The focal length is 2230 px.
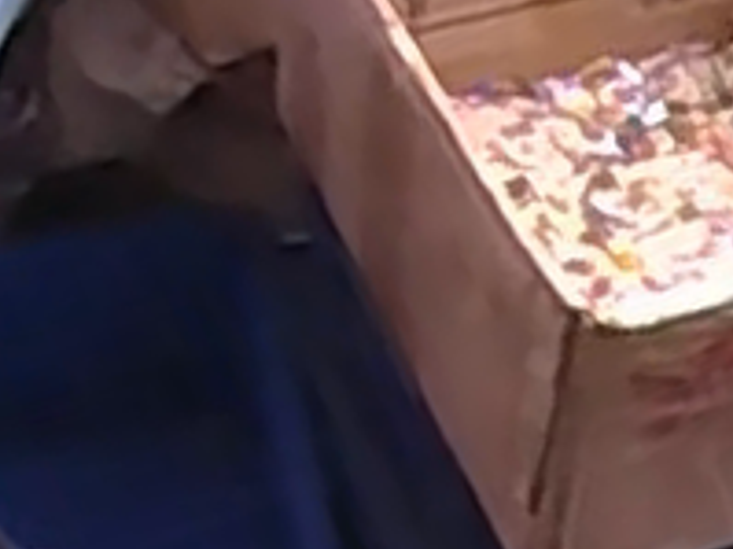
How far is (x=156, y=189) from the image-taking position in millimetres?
1185

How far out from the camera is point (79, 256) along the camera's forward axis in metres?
1.18

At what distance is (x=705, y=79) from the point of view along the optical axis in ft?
3.38

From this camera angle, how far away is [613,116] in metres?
1.01

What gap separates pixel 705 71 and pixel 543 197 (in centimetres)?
11.8

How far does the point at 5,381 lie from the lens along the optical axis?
1.17 meters

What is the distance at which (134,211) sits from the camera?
1189mm

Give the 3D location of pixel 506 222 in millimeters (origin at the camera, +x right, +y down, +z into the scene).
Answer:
(48, -18, 761)

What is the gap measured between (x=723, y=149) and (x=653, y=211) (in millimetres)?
54

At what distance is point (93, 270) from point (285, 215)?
0.347 feet

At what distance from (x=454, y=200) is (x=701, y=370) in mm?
104

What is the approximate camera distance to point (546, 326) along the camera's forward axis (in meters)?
0.75

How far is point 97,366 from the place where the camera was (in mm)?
1167

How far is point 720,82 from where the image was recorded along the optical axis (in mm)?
1027

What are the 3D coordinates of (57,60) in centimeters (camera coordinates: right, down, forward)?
(-15.6, -10.7, 111.6)

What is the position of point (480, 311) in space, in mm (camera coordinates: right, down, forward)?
(39, 13, 774)

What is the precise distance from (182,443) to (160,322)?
0.06 meters
